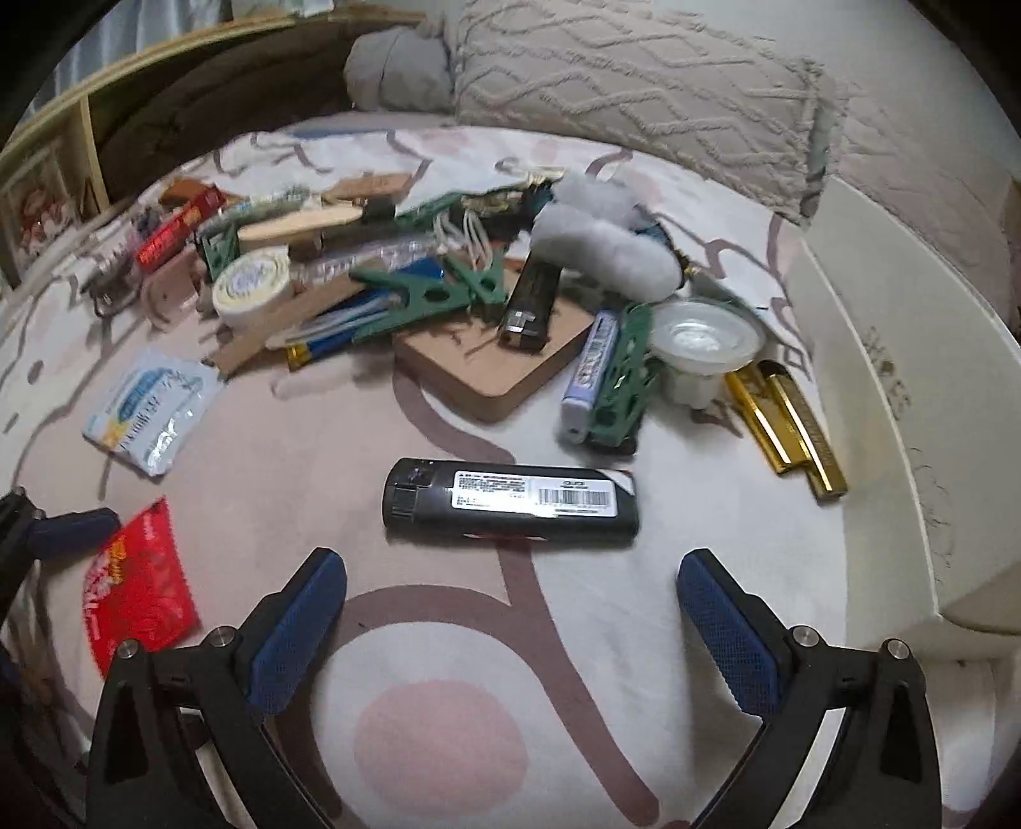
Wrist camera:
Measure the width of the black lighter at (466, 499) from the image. about 2.3 cm
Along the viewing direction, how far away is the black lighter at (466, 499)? about 11.7 cm
